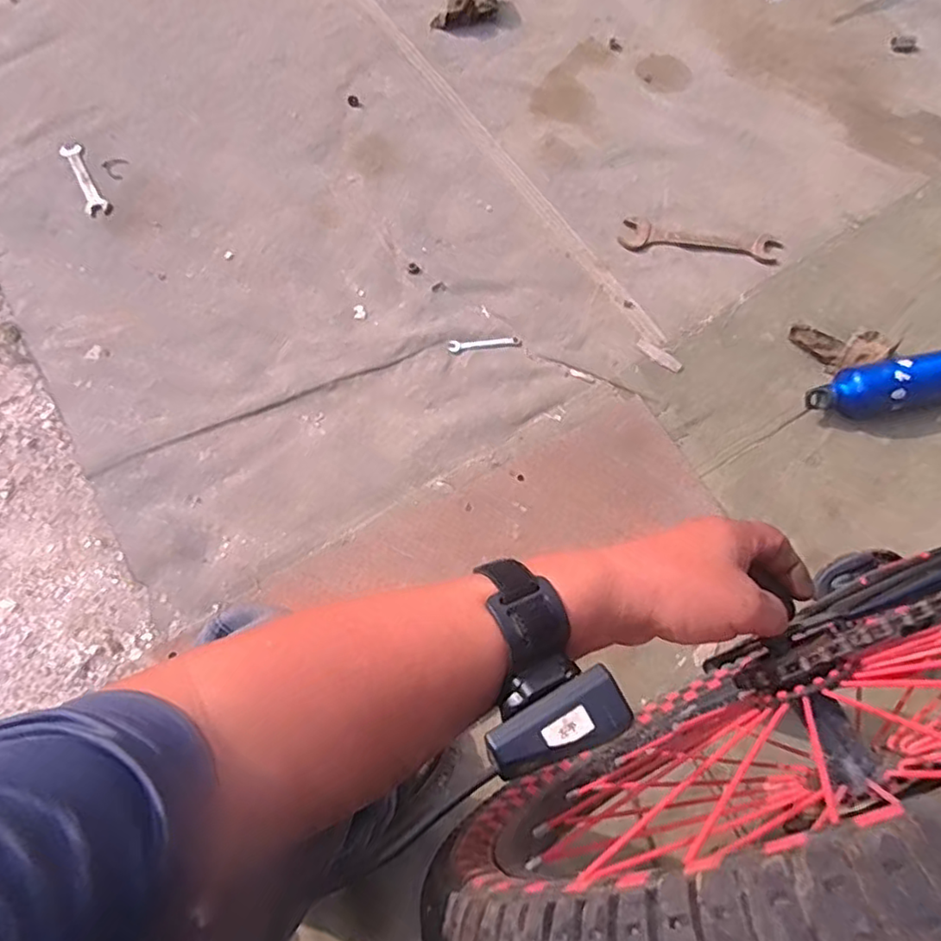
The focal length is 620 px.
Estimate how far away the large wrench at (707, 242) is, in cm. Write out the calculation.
Opposite edges: (618, 236), (778, 257)
Actual size across the view ≈ 26.7 cm
Size in pixels = √((778 - 618)² + (257 - 236)²) = 161 px
Depth = focal length × actual size / size in pixels = 620 × 26.7 / 161 = 102.8 cm
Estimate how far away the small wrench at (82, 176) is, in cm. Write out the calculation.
Opposite edges: (68, 143), (104, 215)
Actual size across the view ≈ 13.8 cm
Size in pixels = √((104 - 68)² + (215 - 143)²) = 80 px
Depth = focal length × actual size / size in pixels = 620 × 13.8 / 80 = 107.0 cm
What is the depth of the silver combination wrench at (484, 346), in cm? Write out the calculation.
Opposite edges: (446, 347), (521, 344)
Actual size across the view ≈ 11.6 cm
Size in pixels = √((521 - 446)² + (347 - 344)²) = 75 px
Depth = focal length × actual size / size in pixels = 620 × 11.6 / 75 = 95.9 cm
